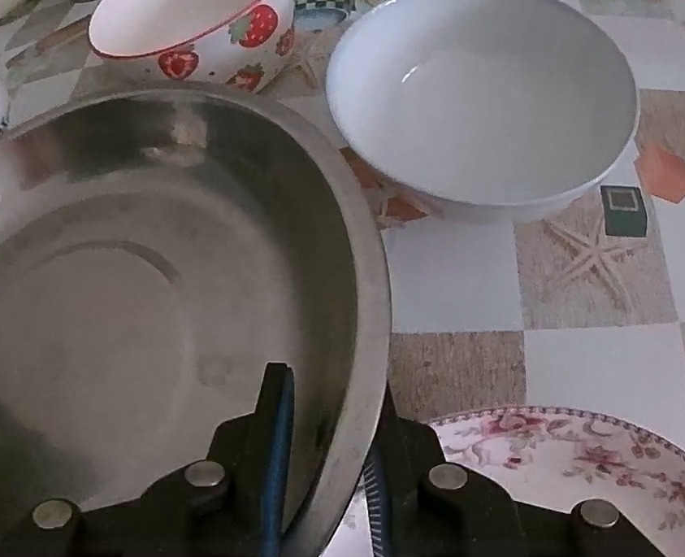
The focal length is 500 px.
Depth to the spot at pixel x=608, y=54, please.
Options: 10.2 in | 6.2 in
6.2 in
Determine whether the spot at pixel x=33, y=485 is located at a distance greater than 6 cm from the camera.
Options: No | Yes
Yes
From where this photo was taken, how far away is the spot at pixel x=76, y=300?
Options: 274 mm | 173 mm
173 mm
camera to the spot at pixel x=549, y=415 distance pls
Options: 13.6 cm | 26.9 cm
13.6 cm
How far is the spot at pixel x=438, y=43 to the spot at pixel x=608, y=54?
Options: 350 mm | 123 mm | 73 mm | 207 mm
73 mm
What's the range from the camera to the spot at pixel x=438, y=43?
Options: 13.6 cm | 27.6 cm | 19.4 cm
19.4 cm
